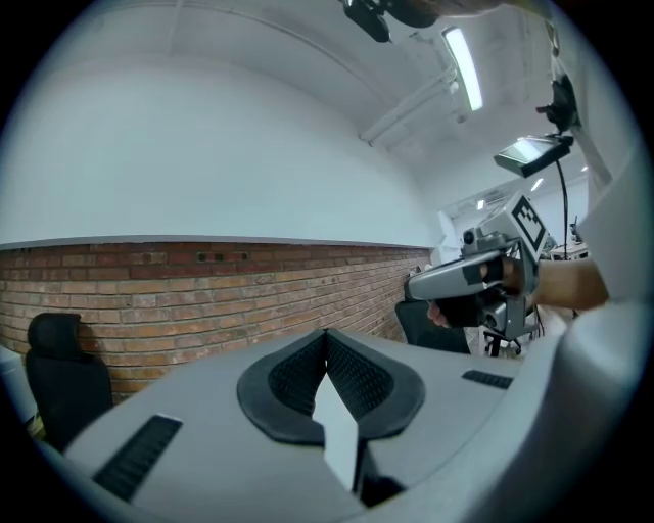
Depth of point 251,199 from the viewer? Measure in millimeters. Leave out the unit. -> 614
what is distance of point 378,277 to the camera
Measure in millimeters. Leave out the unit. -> 1329
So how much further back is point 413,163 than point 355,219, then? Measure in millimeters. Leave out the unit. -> 1663
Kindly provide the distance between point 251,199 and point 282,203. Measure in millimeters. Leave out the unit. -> 150
